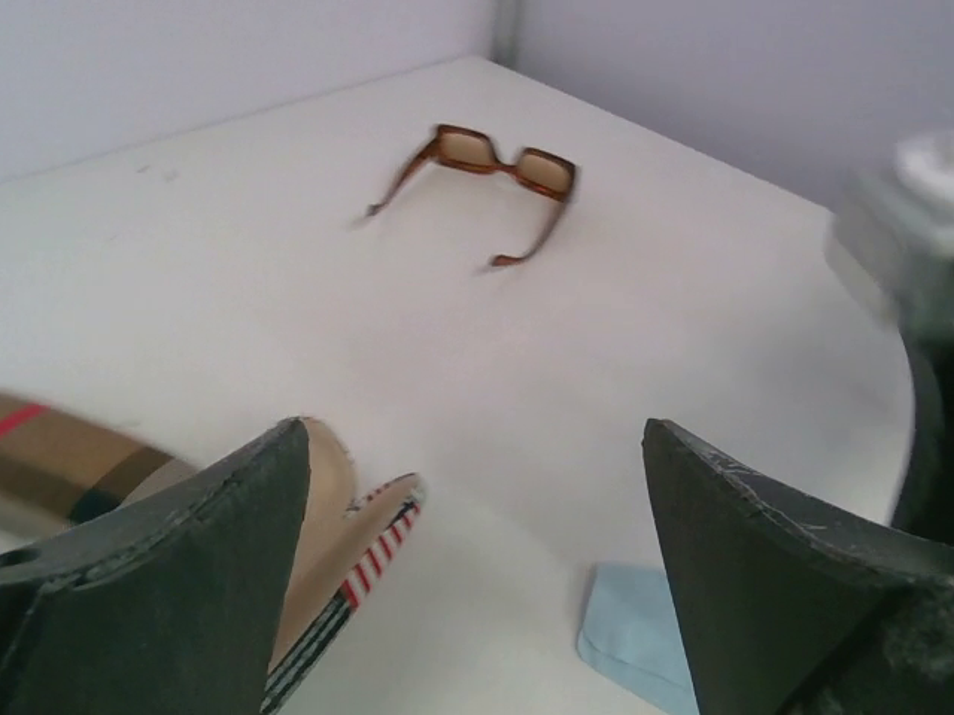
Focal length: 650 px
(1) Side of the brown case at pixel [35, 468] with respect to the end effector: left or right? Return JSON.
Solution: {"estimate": "left"}
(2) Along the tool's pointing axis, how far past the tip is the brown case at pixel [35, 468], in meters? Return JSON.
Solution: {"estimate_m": 0.069}
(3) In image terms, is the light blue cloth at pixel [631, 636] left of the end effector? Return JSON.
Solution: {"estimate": false}
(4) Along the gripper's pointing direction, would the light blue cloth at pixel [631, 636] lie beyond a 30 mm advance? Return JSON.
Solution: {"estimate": false}
